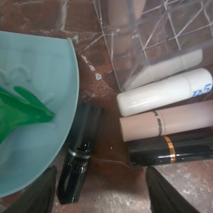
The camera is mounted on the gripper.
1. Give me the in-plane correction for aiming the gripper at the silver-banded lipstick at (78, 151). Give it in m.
left by 0.017, up by 0.018
